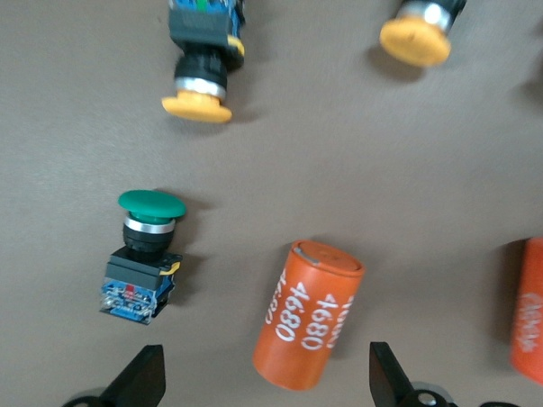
Told to pick the object farther left in the photo, which should the robot choose: the orange cylinder seen at x=321, y=278 or the yellow button seen at x=417, y=42?
the orange cylinder
Looking through the camera, which side of the green cap seen at x=155, y=207 does the orange cylinder seen at x=321, y=278 sit on, left or right?
right
Were the photo printed and hung upside down on a wall, which of the yellow button seen at x=417, y=42 or the green cap seen at x=155, y=207 would be seen nearer the ceiling?
the green cap
Suppose the robot spins its wrist half a turn around the camera's viewing axis. Would the yellow button seen at x=417, y=42 then appear left or right of the green cap seen at x=155, y=207?
left
